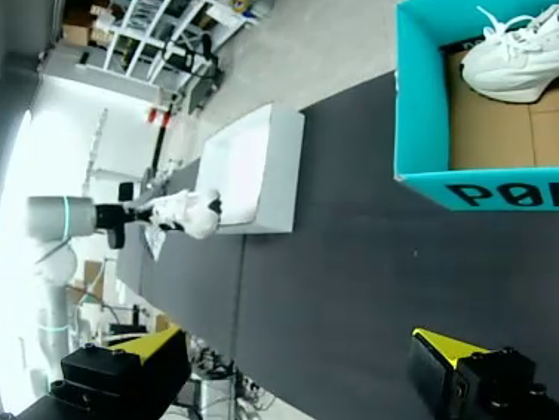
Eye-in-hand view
width of the shoe seen at (187, 211) ... 3.4 inches.
the shoe seen at (187, 211) or the teal shoebox nearer camera ... The teal shoebox.
